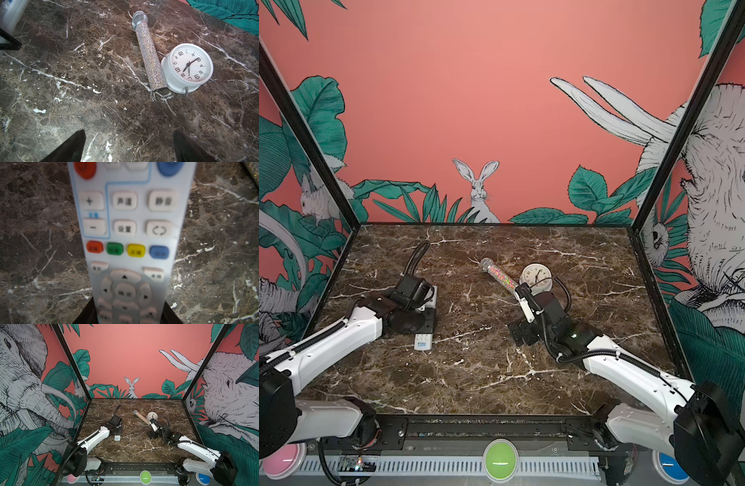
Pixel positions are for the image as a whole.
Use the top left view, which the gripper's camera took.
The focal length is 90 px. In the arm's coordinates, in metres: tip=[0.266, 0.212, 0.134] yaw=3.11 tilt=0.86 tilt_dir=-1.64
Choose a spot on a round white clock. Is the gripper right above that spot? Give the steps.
Round white clock: pixel (187, 65)
Where the gripper would land: (125, 129)
Gap right in the picture ≈ 0.148 m
Gap up in the picture ≈ 0.129 m
Picture right, in the arm's axes = (cos(yaw), sin(yaw)) = (cos(3.11), sin(3.11)) = (-1.000, 0.032)
Picture up, in the arm's axes = (-sin(yaw), cos(yaw)) = (-0.032, -1.000)
Move = gap right · picture right + gap up · picture up = 0.148 · (-1.000, 0.032) + 0.129 · (-0.032, -1.000) = (-0.152, -0.124) m
Goal = tip + move = (0.266, 0.212) + (-0.152, -0.124) = (0.114, 0.088) m
Distance to move = √((-0.152)² + (-0.124)²) = 0.196 m
Lined up (within 0.02 m)? 0.196 ≥ 0.02, so no
